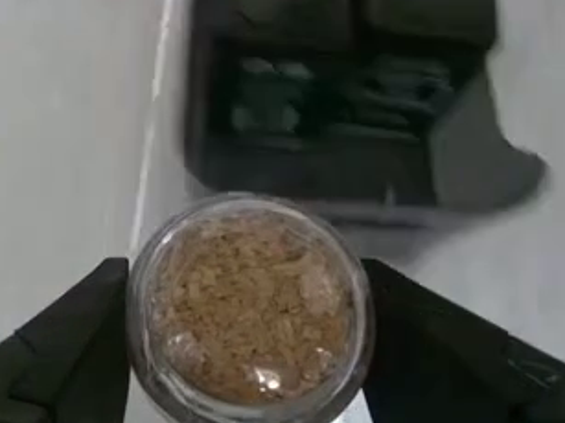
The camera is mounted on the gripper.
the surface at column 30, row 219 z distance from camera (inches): 11
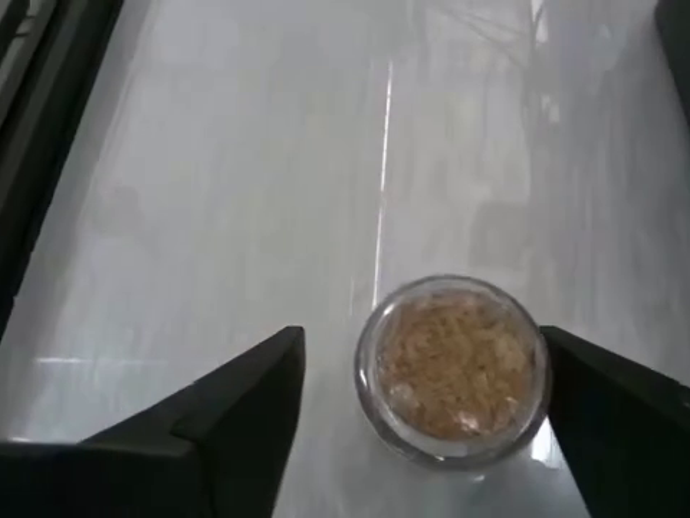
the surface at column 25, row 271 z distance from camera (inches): 7
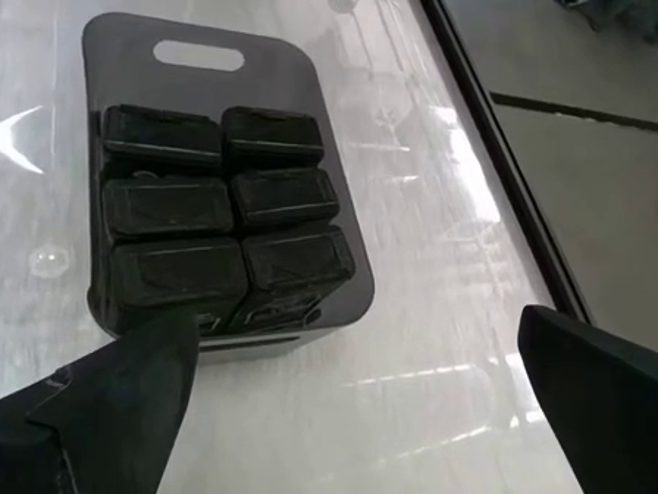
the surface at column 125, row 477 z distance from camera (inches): 3
